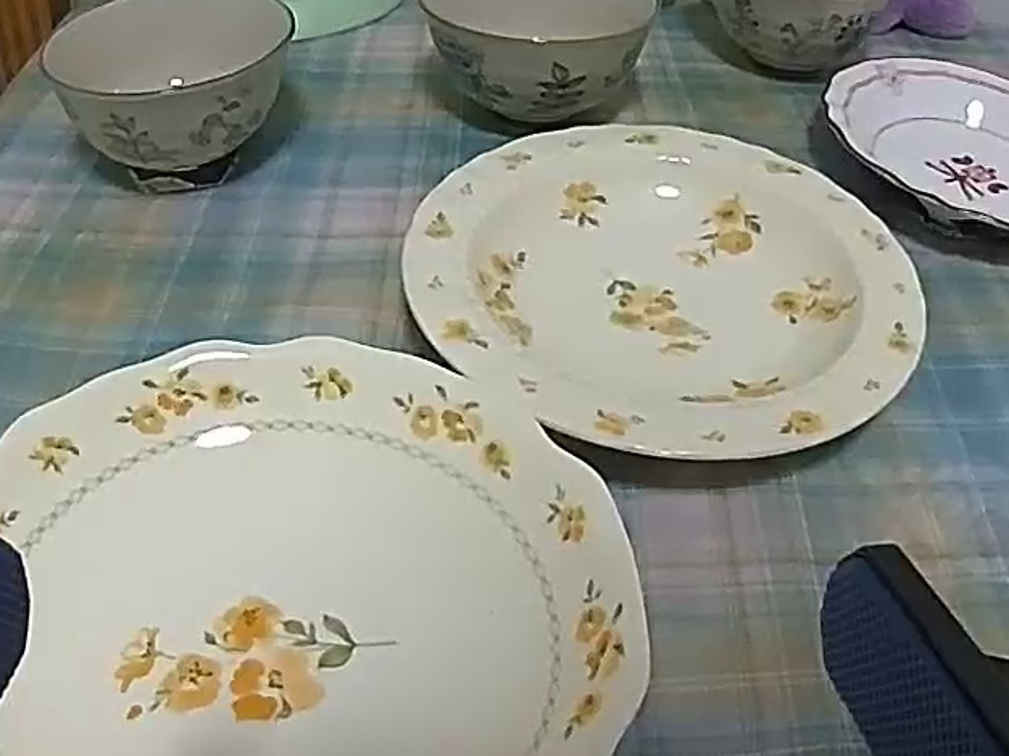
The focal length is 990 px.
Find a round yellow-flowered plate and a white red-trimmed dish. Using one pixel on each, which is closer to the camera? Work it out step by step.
Round yellow-flowered plate: at (664, 287), depth ≈ 40.3 cm
White red-trimmed dish: at (979, 153), depth ≈ 48.9 cm
Compare the depths: 40.3 < 48.9
Closer: round yellow-flowered plate
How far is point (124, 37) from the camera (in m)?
0.496
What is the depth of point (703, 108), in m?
0.539
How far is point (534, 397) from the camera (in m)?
0.315
